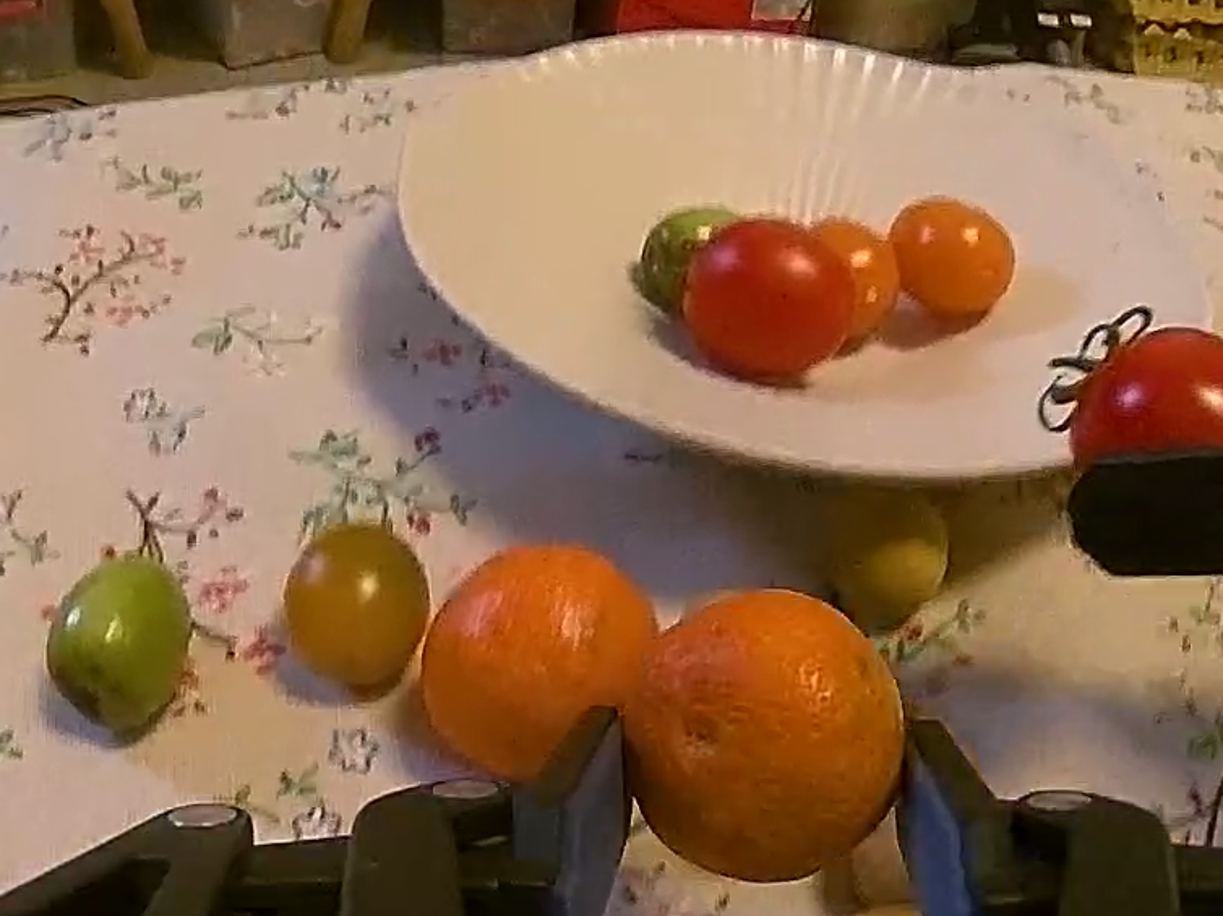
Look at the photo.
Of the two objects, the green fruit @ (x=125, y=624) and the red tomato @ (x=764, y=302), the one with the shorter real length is the green fruit.
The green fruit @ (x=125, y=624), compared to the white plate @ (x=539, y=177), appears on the left side in the image.
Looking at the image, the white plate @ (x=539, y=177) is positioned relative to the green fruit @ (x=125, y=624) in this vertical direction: up.
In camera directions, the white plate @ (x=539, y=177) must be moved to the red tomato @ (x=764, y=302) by 6.1 cm right, 4.1 cm down and 4.2 cm back.
